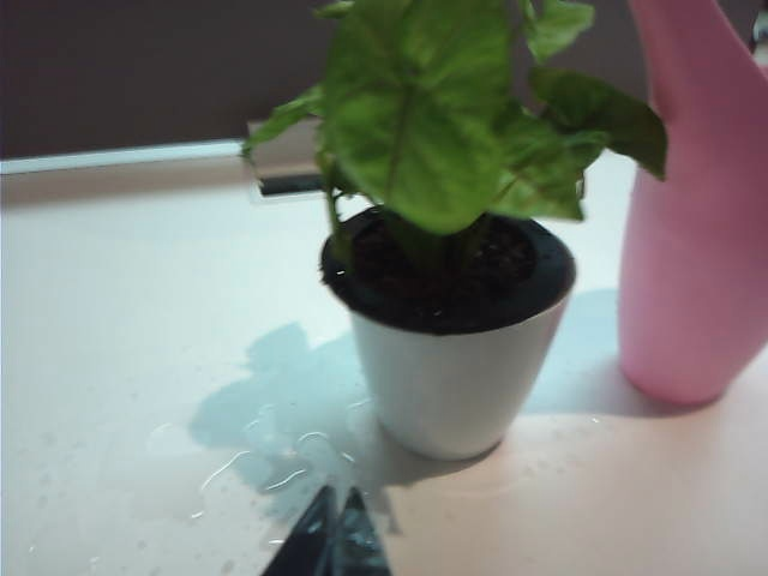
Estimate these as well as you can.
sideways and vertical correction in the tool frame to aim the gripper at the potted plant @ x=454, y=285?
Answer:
right by 40 mm, down by 60 mm
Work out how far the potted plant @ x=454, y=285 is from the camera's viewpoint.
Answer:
292 mm
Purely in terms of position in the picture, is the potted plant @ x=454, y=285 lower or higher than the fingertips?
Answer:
higher
